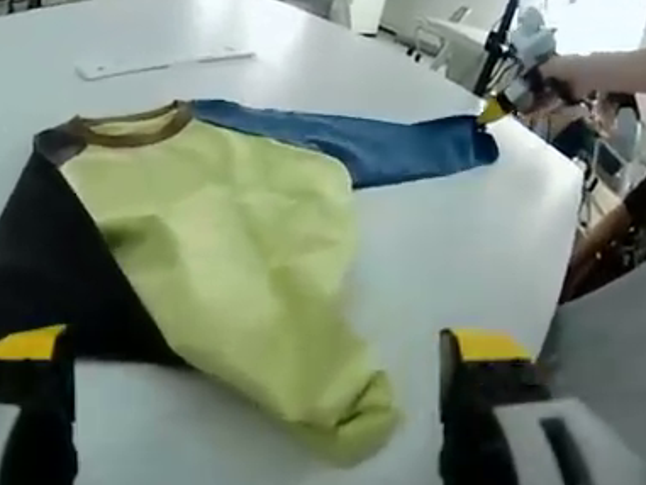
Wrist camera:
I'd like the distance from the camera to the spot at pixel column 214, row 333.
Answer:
Around 16 centimetres.
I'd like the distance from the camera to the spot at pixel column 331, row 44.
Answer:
Around 71 centimetres.
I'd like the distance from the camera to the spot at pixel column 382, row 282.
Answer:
Around 27 centimetres.
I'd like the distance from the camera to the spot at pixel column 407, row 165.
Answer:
Around 40 centimetres.
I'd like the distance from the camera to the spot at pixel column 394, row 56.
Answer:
Around 77 centimetres.
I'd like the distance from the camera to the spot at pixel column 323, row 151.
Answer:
Around 37 centimetres.
